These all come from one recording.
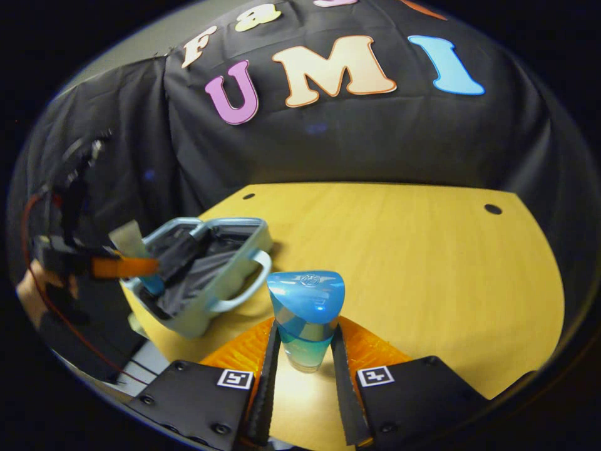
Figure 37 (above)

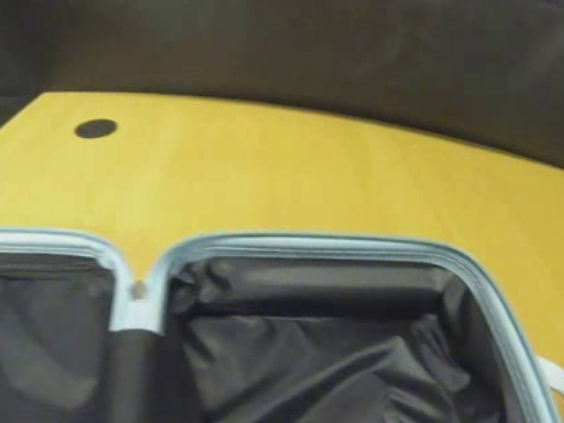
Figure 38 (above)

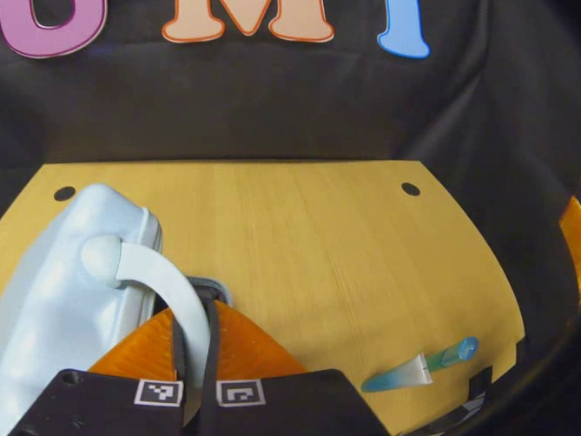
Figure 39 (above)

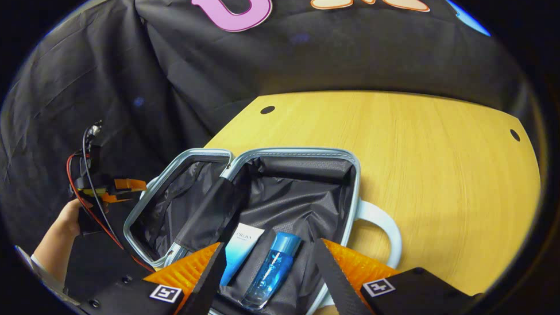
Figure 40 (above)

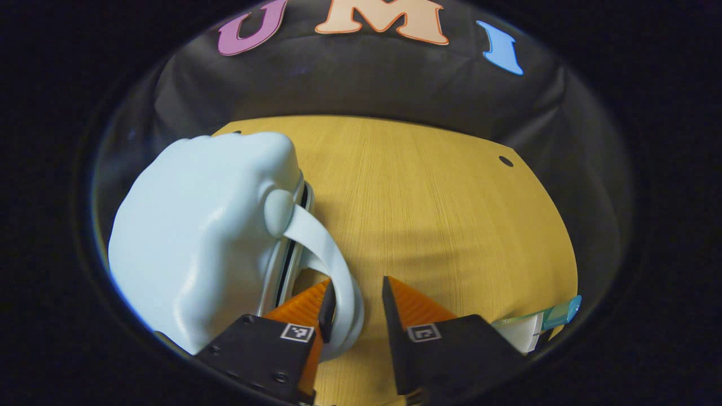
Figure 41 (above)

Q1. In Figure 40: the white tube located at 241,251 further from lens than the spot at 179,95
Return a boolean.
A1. False

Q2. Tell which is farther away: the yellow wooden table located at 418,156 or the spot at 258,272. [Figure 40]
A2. The yellow wooden table located at 418,156.

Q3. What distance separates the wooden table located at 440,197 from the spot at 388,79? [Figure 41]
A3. 38.7cm.

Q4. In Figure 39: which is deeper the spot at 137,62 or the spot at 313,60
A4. The spot at 313,60.

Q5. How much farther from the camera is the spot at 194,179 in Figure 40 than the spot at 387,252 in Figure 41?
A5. 17.6cm.

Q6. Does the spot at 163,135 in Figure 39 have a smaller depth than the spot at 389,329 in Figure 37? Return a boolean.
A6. False

